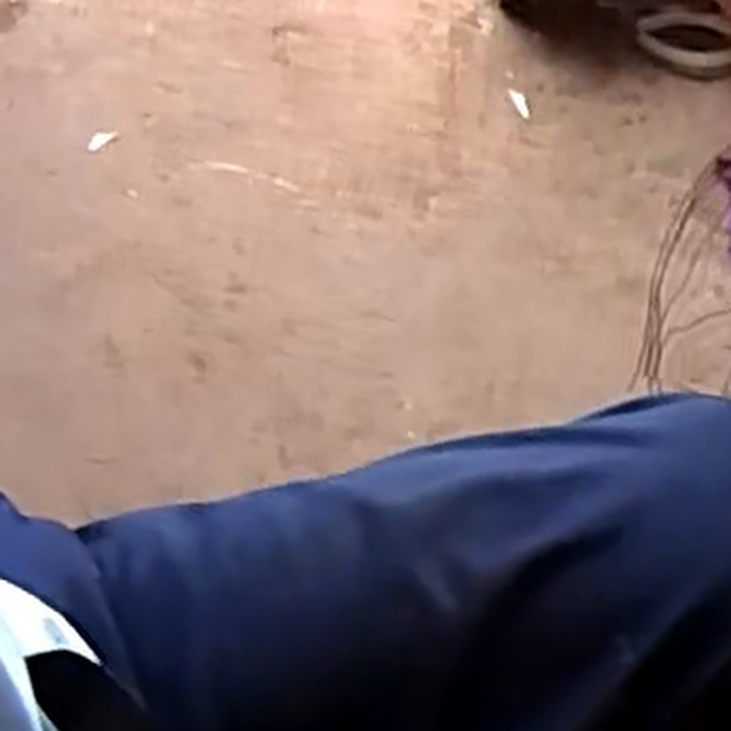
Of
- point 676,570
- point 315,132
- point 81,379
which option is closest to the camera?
point 676,570

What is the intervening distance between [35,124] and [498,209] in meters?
0.398

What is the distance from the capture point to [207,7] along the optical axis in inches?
48.53

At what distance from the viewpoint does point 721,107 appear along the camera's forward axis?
119.0 centimetres

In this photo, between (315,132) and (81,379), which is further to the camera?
(315,132)

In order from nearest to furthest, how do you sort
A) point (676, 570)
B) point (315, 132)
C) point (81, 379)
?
point (676, 570)
point (81, 379)
point (315, 132)

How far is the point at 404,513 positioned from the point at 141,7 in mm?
824

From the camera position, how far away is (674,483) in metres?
0.523

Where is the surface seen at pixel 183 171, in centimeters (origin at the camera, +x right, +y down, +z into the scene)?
(-15.2, -16.2, 115.6)

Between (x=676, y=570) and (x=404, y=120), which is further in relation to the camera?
(x=404, y=120)

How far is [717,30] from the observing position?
1.213 meters

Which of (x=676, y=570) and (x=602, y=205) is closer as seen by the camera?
(x=676, y=570)

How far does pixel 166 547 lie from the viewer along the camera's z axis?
0.565 metres

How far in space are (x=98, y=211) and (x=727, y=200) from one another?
514 mm

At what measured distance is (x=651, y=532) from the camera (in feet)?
1.681

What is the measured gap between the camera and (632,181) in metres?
1.137

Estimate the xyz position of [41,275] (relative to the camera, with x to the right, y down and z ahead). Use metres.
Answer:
(-0.259, -0.072, 1.104)

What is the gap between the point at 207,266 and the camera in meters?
1.116

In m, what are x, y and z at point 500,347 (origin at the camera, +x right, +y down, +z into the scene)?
(0.103, -0.014, 1.079)

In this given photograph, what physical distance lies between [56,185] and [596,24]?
497mm

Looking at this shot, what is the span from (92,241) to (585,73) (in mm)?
454

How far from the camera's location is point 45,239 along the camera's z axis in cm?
112.0

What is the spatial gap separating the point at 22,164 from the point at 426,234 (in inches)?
13.48
